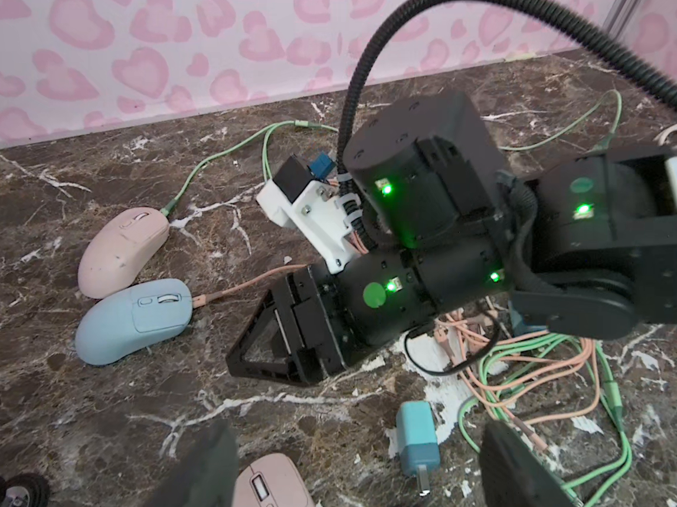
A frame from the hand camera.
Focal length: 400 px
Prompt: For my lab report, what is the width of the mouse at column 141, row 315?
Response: around 5.7 centimetres

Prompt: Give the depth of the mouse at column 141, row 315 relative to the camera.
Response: around 38.1 centimetres

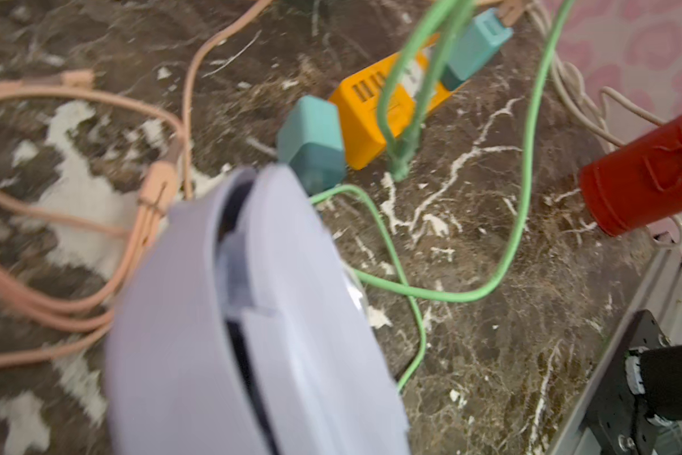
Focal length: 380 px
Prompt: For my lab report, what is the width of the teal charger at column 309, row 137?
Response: around 4.1 centimetres

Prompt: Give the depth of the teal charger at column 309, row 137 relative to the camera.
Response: around 20.7 centimetres

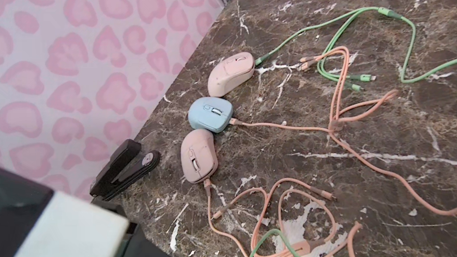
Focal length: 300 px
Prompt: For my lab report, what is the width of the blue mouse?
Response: around 5.7 centimetres

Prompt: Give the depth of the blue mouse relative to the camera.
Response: around 52.9 centimetres

